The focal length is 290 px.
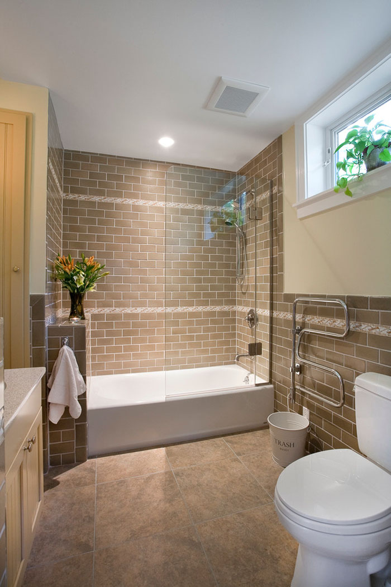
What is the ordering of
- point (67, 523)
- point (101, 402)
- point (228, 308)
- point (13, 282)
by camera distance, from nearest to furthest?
point (67, 523), point (13, 282), point (101, 402), point (228, 308)

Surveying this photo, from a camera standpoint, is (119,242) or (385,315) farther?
(119,242)

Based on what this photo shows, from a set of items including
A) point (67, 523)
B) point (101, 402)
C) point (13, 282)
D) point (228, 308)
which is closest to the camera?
point (67, 523)

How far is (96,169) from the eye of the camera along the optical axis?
10.3ft

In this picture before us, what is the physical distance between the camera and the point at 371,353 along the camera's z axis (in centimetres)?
178

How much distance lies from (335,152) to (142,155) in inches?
77.3

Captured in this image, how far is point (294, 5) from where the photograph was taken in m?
1.48

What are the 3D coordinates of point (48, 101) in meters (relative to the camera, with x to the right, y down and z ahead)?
(-1.09, -1.42, 2.16)

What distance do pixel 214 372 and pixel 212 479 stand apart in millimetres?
982

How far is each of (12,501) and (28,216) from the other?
5.58ft

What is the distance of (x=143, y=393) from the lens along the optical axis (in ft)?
10.1

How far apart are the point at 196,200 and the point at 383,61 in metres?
1.54

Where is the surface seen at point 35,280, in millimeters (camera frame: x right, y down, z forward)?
(-1142, -90, 2074)

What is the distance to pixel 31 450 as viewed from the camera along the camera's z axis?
4.70ft

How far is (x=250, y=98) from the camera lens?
2158 millimetres

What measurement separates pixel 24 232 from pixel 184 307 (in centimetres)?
142

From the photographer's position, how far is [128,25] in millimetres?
1601

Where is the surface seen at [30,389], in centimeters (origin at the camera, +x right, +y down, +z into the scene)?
(-77, 45, 136)

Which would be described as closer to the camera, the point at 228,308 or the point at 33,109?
the point at 33,109

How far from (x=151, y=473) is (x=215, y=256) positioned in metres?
1.89

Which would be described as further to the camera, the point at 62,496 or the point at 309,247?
the point at 309,247

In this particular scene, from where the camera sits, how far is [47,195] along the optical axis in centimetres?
219

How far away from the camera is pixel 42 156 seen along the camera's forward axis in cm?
211
